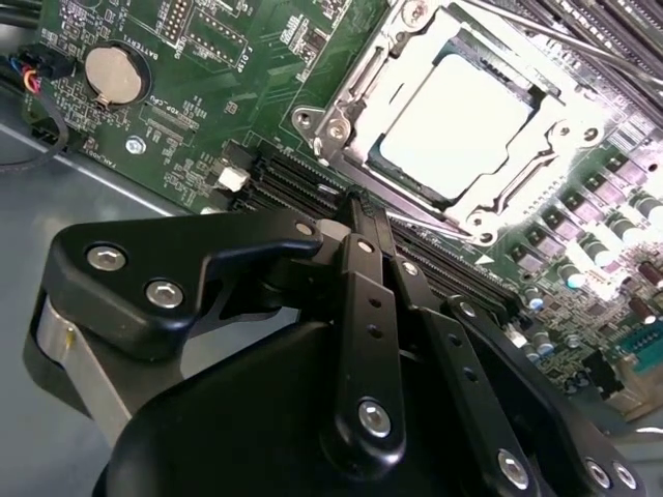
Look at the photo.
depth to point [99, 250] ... 76 mm
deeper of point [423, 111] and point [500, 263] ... Point [500, 263]
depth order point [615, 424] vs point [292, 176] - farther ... Point [615, 424]
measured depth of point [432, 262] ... 191 mm
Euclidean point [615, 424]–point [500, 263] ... 107 mm
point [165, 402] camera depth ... 60 mm
